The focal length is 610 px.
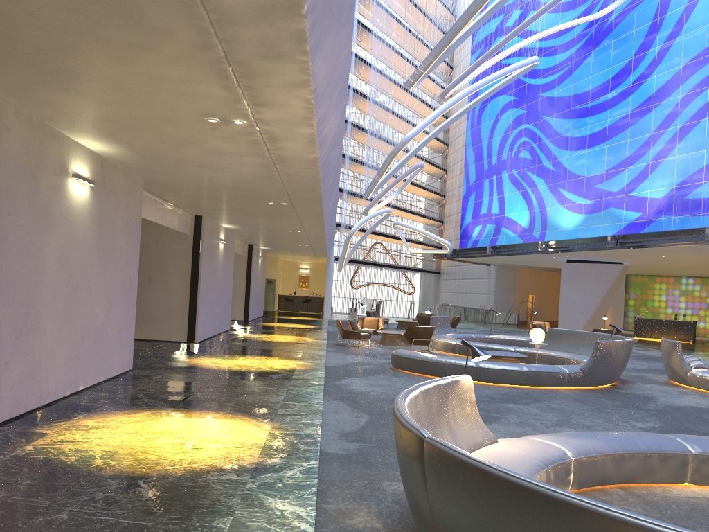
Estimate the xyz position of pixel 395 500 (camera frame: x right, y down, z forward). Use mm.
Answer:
(334, 1732, 4982)

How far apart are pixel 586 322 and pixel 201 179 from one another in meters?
27.9

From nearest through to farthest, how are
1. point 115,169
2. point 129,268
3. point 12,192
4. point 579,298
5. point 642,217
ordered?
point 12,192 → point 115,169 → point 129,268 → point 642,217 → point 579,298

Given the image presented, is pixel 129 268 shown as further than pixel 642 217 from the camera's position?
No

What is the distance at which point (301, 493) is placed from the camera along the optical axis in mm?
5041

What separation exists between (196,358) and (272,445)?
7.31 m

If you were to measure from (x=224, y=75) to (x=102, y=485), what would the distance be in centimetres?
354

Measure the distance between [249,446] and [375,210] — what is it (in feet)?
86.4

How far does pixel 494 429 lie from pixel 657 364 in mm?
12665

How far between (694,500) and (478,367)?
6.50m

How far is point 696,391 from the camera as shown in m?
12.7

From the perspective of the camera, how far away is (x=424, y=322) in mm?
26315

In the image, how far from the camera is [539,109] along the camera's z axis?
3504cm

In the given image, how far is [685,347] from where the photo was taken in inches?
1087

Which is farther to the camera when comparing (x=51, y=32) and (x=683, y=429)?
(x=683, y=429)

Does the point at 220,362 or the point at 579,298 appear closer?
the point at 220,362

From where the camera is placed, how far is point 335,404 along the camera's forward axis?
8.97 metres

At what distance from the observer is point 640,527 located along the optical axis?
2015 mm

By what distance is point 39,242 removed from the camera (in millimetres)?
7302

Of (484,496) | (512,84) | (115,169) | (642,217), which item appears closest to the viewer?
(484,496)

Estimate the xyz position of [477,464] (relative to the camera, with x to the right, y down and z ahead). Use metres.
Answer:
(0.52, 0.76, 2.62)

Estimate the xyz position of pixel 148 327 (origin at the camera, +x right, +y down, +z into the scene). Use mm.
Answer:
(-5533, 1101, 16483)

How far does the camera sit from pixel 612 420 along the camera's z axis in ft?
29.6
